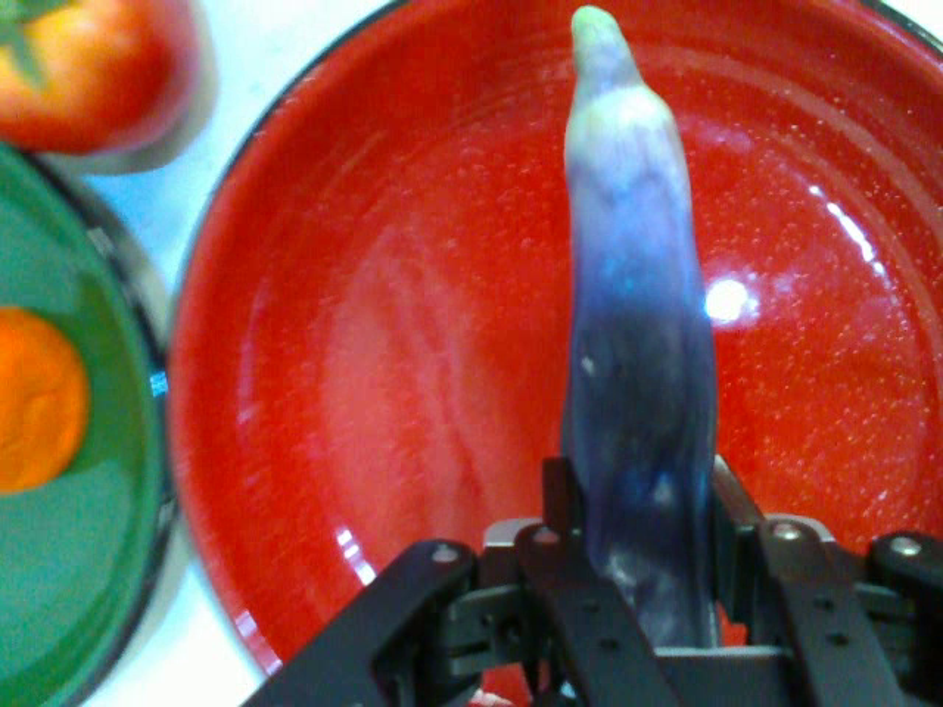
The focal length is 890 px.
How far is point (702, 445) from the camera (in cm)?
16.2
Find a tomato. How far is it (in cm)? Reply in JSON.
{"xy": [89, 67], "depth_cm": 23.2}
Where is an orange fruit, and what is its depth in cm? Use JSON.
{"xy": [37, 399], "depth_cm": 28.0}
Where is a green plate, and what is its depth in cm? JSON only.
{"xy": [89, 591], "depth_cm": 30.3}
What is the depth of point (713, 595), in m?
0.160
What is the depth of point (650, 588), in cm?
16.2
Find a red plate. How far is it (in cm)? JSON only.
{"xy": [370, 383], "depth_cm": 27.7}
